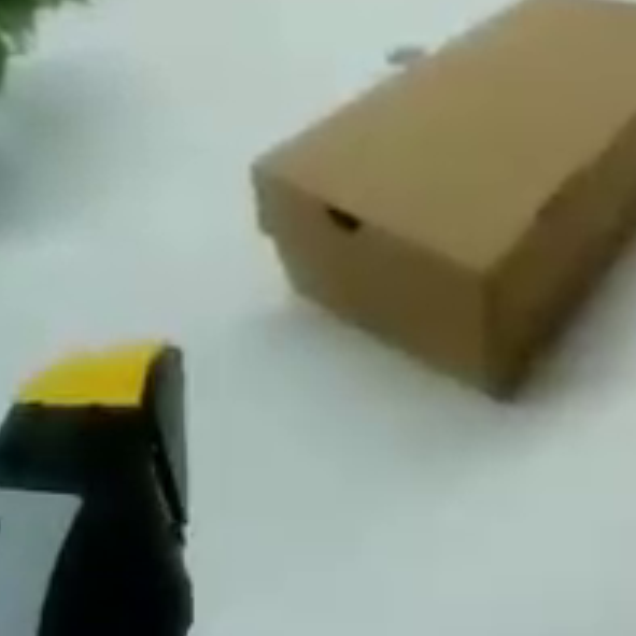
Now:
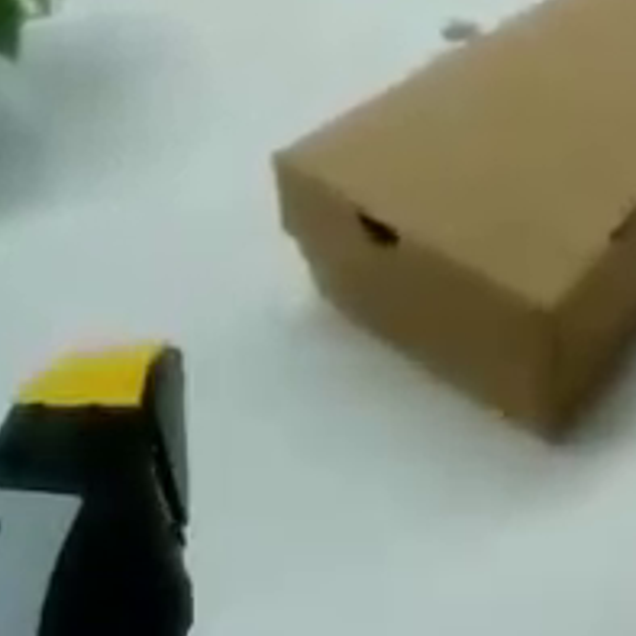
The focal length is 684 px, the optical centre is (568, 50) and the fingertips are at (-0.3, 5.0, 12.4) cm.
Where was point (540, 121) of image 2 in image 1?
[477, 126]
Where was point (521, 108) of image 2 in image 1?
[461, 116]
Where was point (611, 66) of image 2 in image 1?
[539, 78]
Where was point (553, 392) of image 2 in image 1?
[499, 353]
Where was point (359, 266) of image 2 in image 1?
[328, 256]
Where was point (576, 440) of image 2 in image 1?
[524, 398]
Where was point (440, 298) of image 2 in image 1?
[398, 276]
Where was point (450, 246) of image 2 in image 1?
[405, 228]
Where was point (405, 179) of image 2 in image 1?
[364, 178]
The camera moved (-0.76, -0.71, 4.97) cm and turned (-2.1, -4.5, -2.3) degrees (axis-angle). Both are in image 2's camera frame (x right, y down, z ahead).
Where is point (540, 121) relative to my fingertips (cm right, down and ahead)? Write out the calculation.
Match in image 1: (477, 126)
Lens distortion: small
Corrected for the turn = (477, 126) rotated by (2.1, 4.5, 2.3) degrees = (529, 98)
Parallax in y = 98 - 121 = -23 px
Pixels from centre = 98 - 50 = 48 px
Depth = (focal length * move down - pixels from centre * move ahead) / parallax = (684 * (-0.71) - 48 * 4.97) / (-23) = (-485.64 - 238.56) / (-23) = -724.2 / (-23) = 31.5 cm
Right of the camera = (x - centre x) * depth / focal length = (540 - 568) * 31.5 / 684 = -1.3 cm
Down from the camera = (y - centre y) * depth / focal length = (121 - 50) * 31.5 / 684 = 3.3 cm
From the fingertips = (right, down, depth) - fingertips = (-1.3, 3.3, 31.5) - (-0.3, 5.0, 12.4) = (-1.0, -1.7, 19.1) cm
Between the fingers? no
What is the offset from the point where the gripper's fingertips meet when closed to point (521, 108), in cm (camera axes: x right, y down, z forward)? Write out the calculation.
Match in image 1: (461, 116)
Lens distortion: small
Corrected for the turn = (461, 116) rotated by (2.1, 4.5, 2.3) degrees = (514, 87)
Parallax in y = 87 - 108 = -21 px
Pixels from centre = 87 - 50 = 37 px
Depth = (focal length * move down - pixels from centre * move ahead) / parallax = (684 * (-0.71) - 37 * 4.97) / (-21) = (-485.64 - 183.89) / (-21) = -669.53 / (-21) = 31.9 cm
Right of the camera = (x - centre x) * depth / focal length = (521 - 568) * 31.9 / 684 = -2.2 cm
Down from the camera = (y - centre y) * depth / focal length = (108 - 50) * 31.9 / 684 = 2.7 cm
From the fingertips = (right, down, depth) - fingertips = (-2.2, 2.7, 31.9) - (-0.3, 5.0, 12.4) = (-1.9, -2.3, 19.5) cm
Between the fingers? no
